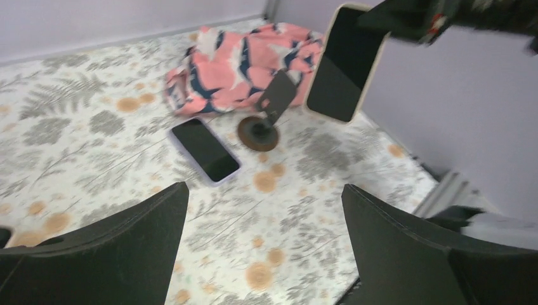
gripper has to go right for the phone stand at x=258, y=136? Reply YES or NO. NO
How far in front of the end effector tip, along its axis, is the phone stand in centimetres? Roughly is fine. 32 cm
